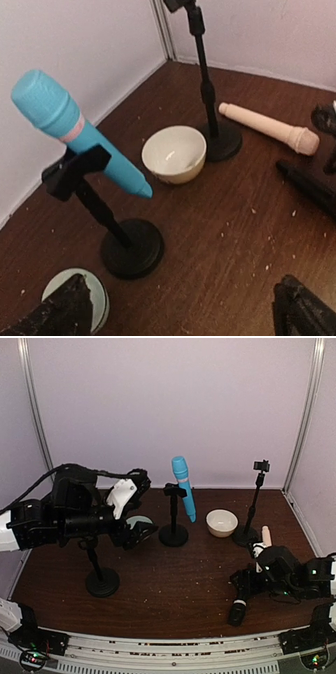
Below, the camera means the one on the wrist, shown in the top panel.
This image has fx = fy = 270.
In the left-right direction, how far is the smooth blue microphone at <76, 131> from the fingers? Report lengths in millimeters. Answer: Left 99 mm.
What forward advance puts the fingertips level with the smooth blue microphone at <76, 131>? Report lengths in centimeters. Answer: 16.5 cm.
